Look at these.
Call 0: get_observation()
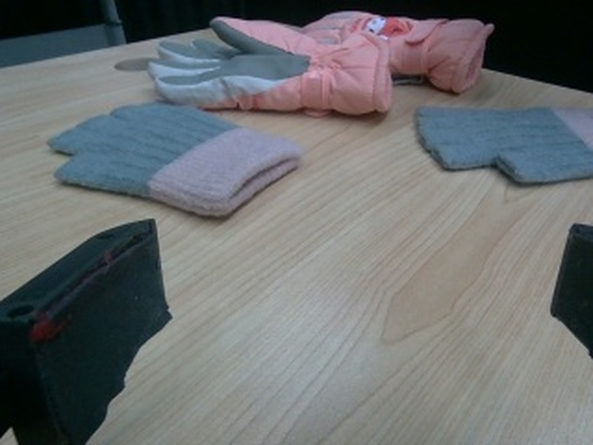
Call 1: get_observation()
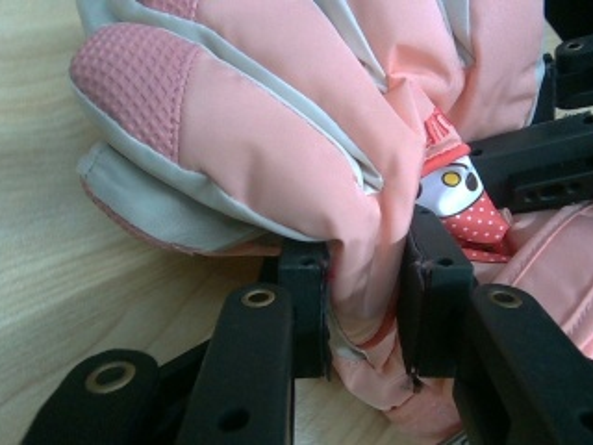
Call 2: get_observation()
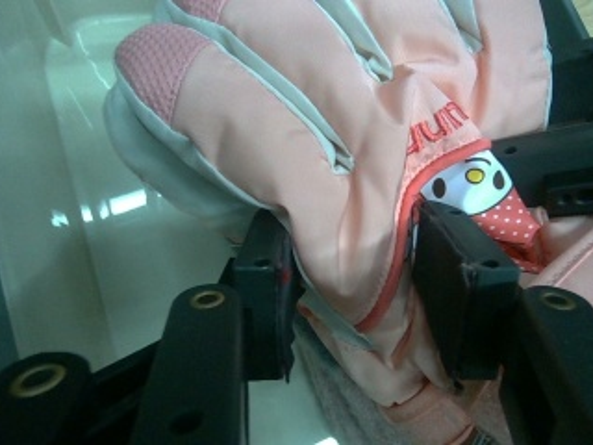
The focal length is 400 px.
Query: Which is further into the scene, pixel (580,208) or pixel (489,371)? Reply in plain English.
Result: Comparing pixel (489,371) and pixel (580,208), the more distant object is pixel (580,208).
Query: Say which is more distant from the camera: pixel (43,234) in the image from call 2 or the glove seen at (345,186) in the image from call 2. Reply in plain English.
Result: Given pixel (43,234) in the image from call 2 and the glove seen at (345,186) in the image from call 2, the farther one from the lens is pixel (43,234) in the image from call 2.
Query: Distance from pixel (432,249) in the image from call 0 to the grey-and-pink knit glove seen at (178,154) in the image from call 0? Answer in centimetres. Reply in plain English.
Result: Measured in 3D, the distance from the grey-and-pink knit glove seen at (178,154) in the image from call 0 to pixel (432,249) in the image from call 0 is 15.8 centimetres.
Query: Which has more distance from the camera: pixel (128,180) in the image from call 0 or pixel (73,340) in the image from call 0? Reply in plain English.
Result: When pixel (73,340) in the image from call 0 and pixel (128,180) in the image from call 0 are compared by camera distance, the farther is pixel (128,180) in the image from call 0.
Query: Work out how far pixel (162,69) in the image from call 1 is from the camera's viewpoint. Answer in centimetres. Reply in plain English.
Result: From the lens, pixel (162,69) in the image from call 1 is about 6.6 centimetres away.
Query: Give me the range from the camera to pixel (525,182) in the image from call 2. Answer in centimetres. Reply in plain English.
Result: The camera's distance to pixel (525,182) in the image from call 2 comes out to 9.2 centimetres.
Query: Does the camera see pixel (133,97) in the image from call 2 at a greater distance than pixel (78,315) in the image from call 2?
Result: no
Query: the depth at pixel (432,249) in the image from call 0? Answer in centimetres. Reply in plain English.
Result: The image puts pixel (432,249) in the image from call 0 at a depth of 19.4 centimetres.
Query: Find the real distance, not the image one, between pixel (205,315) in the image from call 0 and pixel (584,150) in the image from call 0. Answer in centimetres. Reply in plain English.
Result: In the real scene, pixel (205,315) in the image from call 0 and pixel (584,150) in the image from call 0 are separated by 25.9 centimetres, point to point.
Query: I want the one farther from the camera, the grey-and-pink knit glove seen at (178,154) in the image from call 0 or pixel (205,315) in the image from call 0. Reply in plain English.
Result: Of the grey-and-pink knit glove seen at (178,154) in the image from call 0 and pixel (205,315) in the image from call 0, the one farther from the camera is the grey-and-pink knit glove seen at (178,154) in the image from call 0.
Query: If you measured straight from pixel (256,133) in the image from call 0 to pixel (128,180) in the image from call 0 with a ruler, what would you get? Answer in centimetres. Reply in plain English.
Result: As the crow flies, pixel (256,133) in the image from call 0 to pixel (128,180) in the image from call 0 is 8.2 centimetres.
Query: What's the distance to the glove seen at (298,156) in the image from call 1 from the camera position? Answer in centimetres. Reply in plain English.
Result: The glove seen at (298,156) in the image from call 1 is at a depth of 7.1 centimetres.
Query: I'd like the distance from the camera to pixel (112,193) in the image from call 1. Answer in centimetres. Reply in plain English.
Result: The estimated depth of pixel (112,193) in the image from call 1 from the camera is 7.3 centimetres.
